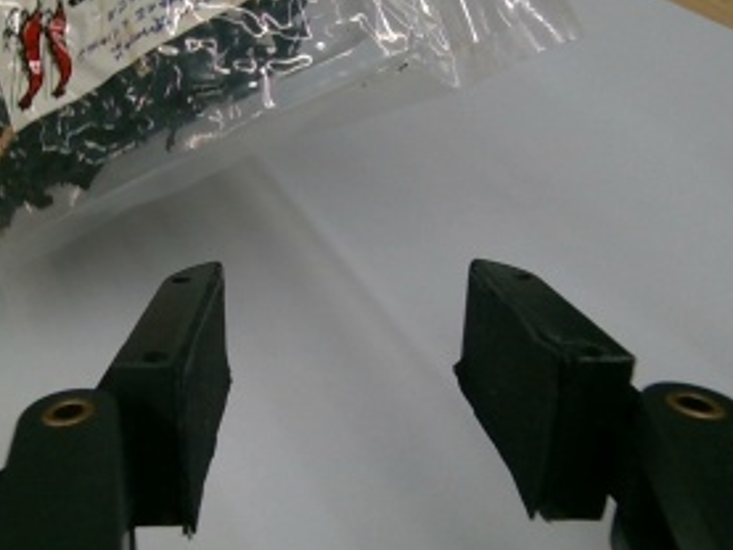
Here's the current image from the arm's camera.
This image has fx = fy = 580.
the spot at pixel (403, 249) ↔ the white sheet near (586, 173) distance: 11 cm.
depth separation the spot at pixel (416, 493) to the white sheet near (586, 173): 9 cm.
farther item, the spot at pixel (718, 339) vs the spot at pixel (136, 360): The spot at pixel (718, 339).
